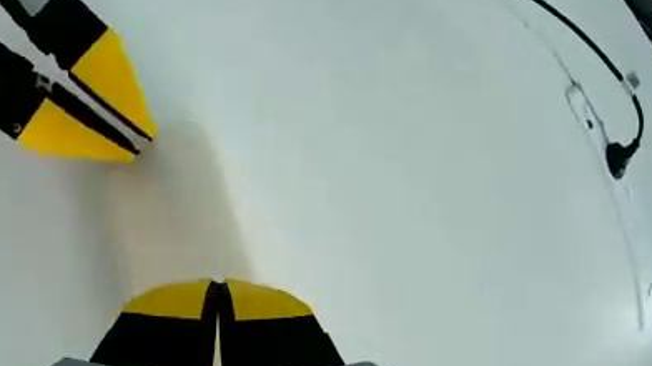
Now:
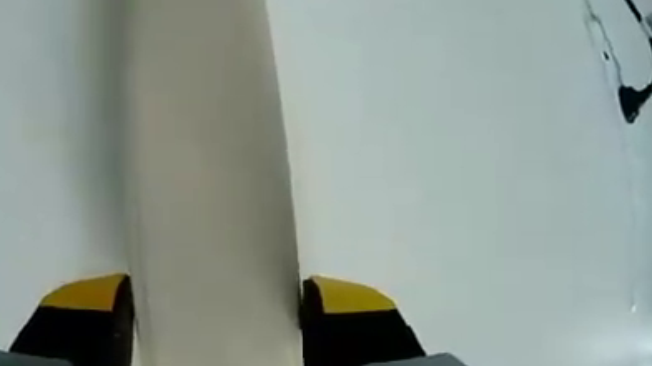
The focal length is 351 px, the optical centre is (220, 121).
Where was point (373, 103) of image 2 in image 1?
[367, 322]
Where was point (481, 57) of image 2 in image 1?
[467, 224]
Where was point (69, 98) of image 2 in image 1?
hidden
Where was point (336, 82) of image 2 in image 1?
[332, 316]
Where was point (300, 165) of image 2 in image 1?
out of view
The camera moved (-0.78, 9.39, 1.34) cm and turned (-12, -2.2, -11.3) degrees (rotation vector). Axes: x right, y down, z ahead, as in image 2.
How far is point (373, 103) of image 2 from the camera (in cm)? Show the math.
Match in image 1: (367, 322)
Lens distortion: too large to triangulate
Estimated depth ≈ 15.3 cm
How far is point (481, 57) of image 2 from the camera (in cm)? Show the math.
Match in image 1: (467, 224)
Lens distortion: too large to triangulate
Estimated depth ≈ 16.2 cm
